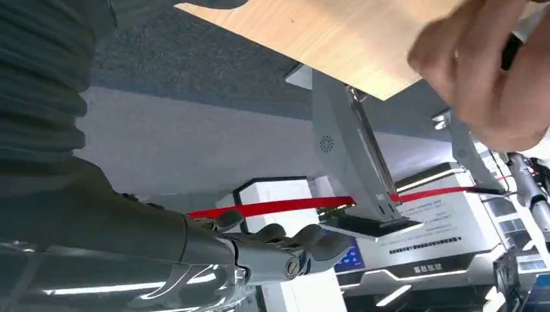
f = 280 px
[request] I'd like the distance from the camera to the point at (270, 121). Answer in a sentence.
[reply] The depth is 2.2 m.
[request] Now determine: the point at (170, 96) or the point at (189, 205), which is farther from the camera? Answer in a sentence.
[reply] The point at (189, 205) is deeper.
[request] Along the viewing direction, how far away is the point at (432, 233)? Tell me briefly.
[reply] 6.3 m from the camera.
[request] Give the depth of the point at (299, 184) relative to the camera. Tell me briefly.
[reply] Looks like 4.0 m.
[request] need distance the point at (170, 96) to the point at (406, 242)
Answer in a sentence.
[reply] I'd say 6.6 m.
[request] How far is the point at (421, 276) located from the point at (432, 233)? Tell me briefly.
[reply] Around 1.0 m, point to point.
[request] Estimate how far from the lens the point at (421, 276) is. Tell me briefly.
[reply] Estimated at 6.3 m.
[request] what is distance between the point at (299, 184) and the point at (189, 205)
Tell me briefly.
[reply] About 1.5 m apart.
